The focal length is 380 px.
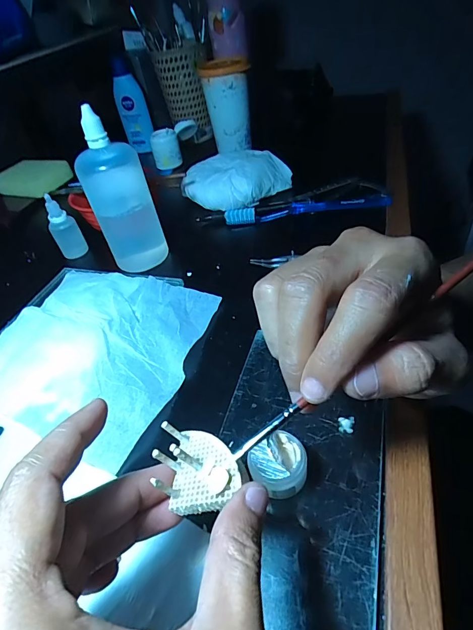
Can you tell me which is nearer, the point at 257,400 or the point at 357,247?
the point at 357,247

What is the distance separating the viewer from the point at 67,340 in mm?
315

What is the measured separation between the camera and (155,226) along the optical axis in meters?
0.412

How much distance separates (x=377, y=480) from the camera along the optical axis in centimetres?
21.6

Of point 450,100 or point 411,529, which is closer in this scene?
point 411,529

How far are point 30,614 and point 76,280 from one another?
325 millimetres

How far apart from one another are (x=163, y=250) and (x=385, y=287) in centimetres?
31.9

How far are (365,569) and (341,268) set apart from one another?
148mm

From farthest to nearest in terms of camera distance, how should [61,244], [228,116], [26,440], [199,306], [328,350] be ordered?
1. [228,116]
2. [61,244]
3. [199,306]
4. [26,440]
5. [328,350]

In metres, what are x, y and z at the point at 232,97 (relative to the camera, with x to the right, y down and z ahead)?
(-0.006, -0.313, 0.540)

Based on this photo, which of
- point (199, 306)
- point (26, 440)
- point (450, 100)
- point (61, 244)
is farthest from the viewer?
point (450, 100)

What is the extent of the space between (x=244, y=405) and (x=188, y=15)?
70.6 centimetres

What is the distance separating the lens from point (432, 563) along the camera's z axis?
184 mm

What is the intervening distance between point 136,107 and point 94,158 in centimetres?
35.2

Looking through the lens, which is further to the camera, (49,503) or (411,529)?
(411,529)

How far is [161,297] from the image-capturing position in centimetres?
35.1

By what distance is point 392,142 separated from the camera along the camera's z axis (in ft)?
3.216

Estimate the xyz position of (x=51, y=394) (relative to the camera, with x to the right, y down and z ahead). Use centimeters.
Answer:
(-14.0, 6.0, 28.3)

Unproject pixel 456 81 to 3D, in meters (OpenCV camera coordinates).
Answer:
(0.435, -0.463, 0.744)

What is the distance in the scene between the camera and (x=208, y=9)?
59.2 centimetres

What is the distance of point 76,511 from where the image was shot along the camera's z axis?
145 mm

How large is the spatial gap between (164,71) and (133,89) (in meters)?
0.058

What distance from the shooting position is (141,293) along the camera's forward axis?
35.8 centimetres
